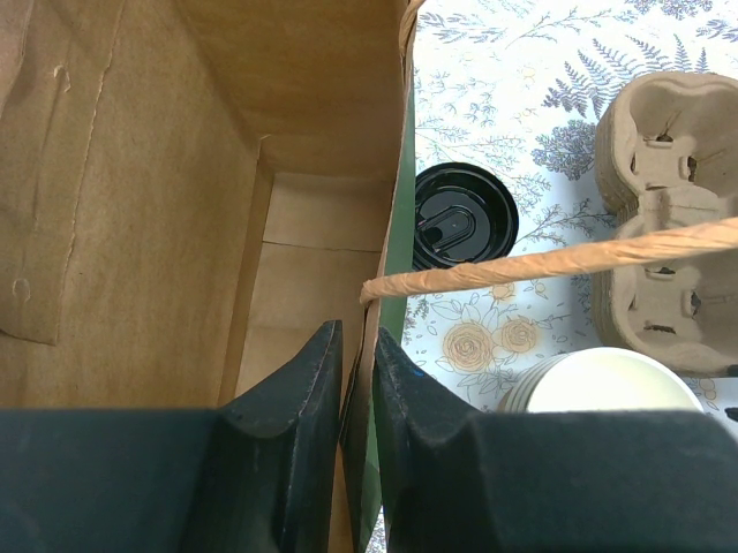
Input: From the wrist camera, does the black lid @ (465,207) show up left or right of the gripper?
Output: Right
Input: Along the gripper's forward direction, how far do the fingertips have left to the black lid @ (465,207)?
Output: 7.5 in
